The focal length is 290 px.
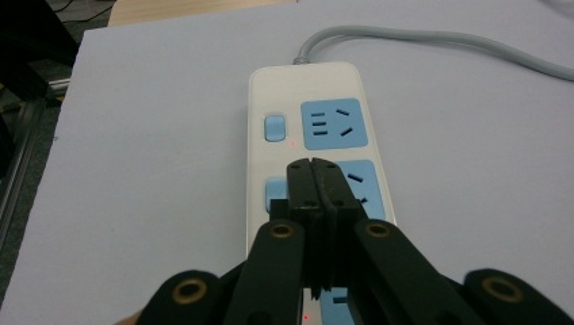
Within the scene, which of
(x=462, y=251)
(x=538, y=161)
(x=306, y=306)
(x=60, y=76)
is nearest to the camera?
(x=306, y=306)

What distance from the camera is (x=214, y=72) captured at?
23.2cm

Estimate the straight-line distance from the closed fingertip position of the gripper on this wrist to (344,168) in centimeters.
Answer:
4.1

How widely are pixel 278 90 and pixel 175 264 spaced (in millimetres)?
116

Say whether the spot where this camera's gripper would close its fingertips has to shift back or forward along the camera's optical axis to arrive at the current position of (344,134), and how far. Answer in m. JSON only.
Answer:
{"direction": "forward", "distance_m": 0.047}

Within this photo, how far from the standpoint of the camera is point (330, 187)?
8.7 centimetres

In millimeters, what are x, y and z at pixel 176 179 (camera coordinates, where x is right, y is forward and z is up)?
(-70, 185, -10)

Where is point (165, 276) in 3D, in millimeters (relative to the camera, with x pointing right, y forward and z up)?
(-65, 156, -61)

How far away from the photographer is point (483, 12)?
250mm

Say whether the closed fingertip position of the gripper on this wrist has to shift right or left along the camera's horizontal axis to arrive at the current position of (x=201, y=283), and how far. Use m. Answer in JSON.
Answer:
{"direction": "left", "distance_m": 0.027}

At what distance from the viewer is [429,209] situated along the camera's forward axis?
0.548 ft

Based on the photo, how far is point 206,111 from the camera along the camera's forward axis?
21.2 centimetres

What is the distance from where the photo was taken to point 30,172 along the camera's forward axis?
98.9cm

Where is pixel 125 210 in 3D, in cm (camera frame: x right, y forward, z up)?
(-9.8, 17.6, -2.9)

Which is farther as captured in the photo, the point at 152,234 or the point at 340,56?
the point at 340,56

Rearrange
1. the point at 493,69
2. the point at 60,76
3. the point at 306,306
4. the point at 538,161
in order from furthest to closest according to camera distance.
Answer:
the point at 60,76 → the point at 493,69 → the point at 538,161 → the point at 306,306

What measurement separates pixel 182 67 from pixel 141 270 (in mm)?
157

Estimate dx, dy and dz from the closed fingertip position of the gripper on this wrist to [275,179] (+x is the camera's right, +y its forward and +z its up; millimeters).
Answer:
(-15, 36, -1)

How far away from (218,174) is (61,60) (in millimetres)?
1195

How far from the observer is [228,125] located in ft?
0.671

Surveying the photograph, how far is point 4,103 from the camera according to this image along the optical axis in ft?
3.715

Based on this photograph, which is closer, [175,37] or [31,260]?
[31,260]

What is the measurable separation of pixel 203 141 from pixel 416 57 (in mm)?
174

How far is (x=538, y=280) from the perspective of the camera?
14.6 centimetres

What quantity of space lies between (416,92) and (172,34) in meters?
0.210

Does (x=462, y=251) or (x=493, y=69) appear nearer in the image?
(x=462, y=251)

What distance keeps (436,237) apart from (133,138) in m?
0.201
